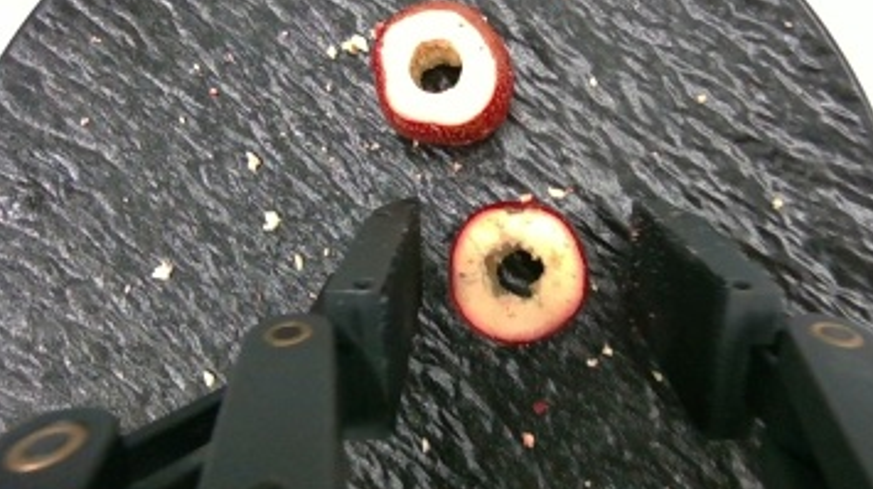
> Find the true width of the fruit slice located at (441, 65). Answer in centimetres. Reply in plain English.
My estimate is 2.7 cm.
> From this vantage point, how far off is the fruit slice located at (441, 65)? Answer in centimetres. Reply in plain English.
Close to 11.5 cm.
